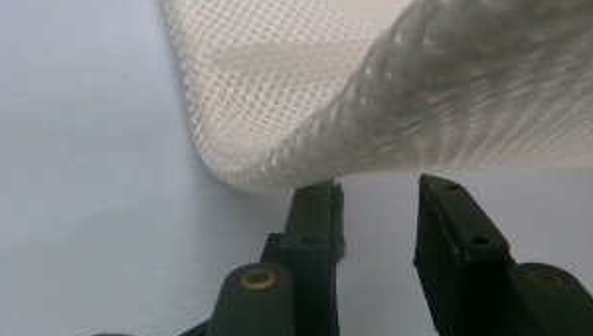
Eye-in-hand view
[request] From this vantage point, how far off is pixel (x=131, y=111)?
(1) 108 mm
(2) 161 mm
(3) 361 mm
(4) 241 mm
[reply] 2
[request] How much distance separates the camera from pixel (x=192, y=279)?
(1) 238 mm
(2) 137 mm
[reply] 2
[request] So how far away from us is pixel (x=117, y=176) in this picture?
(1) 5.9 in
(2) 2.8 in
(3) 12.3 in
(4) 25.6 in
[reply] 1
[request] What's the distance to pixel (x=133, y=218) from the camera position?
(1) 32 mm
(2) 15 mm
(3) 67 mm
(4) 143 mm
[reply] 4
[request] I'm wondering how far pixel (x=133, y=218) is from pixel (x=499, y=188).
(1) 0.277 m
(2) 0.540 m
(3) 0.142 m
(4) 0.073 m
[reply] 3
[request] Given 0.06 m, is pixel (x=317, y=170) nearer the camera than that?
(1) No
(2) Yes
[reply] 1
